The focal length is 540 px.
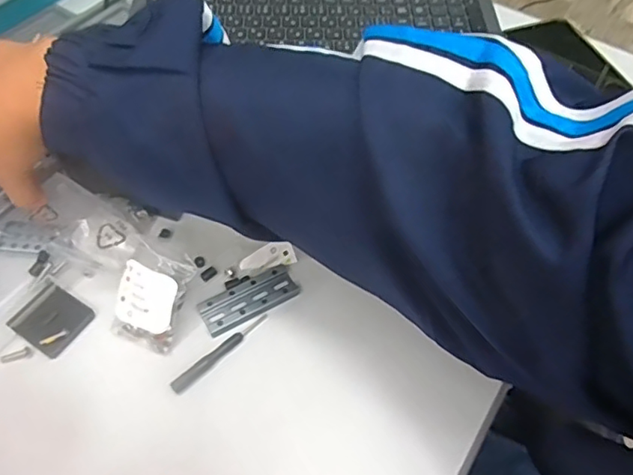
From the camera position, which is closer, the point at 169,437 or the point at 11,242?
the point at 169,437

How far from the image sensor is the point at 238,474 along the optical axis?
1.005ft

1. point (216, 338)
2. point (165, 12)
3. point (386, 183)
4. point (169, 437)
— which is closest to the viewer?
point (386, 183)

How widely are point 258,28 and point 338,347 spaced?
0.317 m

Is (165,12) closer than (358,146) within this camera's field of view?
No

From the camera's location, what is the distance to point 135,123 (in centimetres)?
25.7

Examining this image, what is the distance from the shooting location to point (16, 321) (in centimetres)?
35.1

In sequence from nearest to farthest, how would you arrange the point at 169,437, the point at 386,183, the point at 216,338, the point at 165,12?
the point at 386,183, the point at 165,12, the point at 169,437, the point at 216,338

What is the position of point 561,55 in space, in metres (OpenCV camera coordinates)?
(0.236, -0.176, 0.520)

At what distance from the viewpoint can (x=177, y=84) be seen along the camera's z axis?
250 mm

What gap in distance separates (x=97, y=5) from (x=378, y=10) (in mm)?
284

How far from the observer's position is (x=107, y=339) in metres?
0.350

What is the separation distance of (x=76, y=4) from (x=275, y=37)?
8.47 inches

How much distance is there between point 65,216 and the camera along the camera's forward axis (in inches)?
15.42

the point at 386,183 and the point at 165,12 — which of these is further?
the point at 165,12

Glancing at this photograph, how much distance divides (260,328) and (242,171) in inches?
5.15

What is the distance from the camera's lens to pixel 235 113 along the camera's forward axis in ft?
0.803

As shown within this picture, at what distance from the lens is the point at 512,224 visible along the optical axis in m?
0.194

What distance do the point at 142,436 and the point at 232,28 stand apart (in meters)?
0.363

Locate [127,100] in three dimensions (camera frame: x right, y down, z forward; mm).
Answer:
(-89, -64, 255)

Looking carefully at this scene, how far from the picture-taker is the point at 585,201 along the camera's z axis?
0.178 m

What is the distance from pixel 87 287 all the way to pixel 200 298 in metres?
0.077

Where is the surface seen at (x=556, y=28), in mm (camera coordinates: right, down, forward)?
(233, -202, 522)
